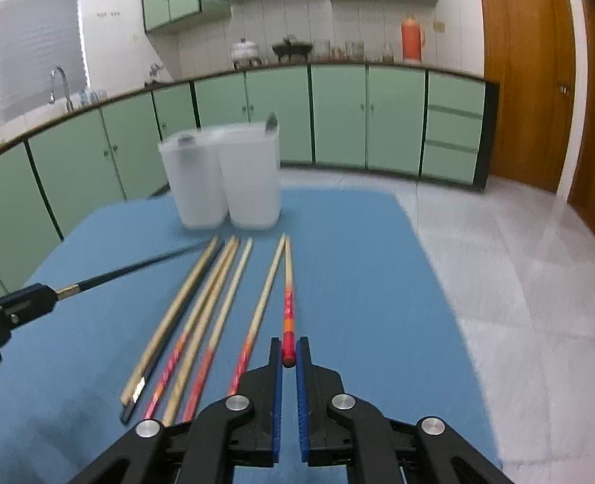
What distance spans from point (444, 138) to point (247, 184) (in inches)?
65.64

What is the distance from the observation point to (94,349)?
0.209 metres

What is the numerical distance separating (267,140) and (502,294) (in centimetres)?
106.0

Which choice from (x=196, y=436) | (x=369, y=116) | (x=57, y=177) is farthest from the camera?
(x=369, y=116)

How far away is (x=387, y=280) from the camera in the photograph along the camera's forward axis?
27.1 cm

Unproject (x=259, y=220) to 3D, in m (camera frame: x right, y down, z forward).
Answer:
(-0.048, -0.028, 0.365)

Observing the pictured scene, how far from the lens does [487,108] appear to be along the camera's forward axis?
1.338 m

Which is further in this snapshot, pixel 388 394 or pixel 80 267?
pixel 80 267

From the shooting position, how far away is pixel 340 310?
24.3 cm

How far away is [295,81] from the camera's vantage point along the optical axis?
5.542ft

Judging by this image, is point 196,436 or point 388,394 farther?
point 388,394

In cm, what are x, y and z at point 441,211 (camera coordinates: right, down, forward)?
(78.8, -18.1, 145.0)

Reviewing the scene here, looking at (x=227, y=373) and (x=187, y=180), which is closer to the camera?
(x=227, y=373)

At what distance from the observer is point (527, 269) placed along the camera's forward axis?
1.016m

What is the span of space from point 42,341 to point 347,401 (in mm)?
331

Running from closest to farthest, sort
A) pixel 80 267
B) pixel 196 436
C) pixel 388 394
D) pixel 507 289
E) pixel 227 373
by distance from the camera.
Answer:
pixel 196 436, pixel 388 394, pixel 227 373, pixel 80 267, pixel 507 289

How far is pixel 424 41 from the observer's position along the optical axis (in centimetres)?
136.8

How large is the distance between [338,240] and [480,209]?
156.4 centimetres

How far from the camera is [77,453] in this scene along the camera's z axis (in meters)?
0.122

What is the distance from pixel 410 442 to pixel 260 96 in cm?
207.5

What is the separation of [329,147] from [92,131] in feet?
4.833

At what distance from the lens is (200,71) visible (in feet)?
7.680

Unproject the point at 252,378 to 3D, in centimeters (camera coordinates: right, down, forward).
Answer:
(-1.4, 4.3, 8.4)
